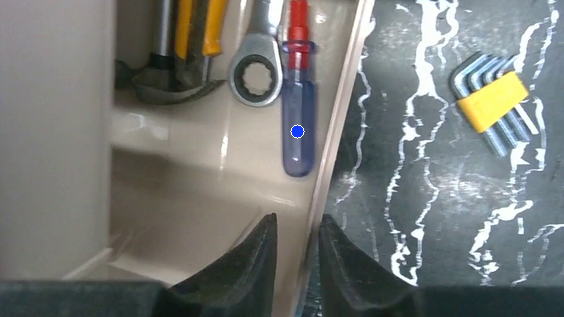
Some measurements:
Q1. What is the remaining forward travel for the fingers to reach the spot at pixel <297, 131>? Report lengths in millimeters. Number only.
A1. 77

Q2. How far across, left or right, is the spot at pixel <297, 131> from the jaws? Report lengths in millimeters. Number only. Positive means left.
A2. -7

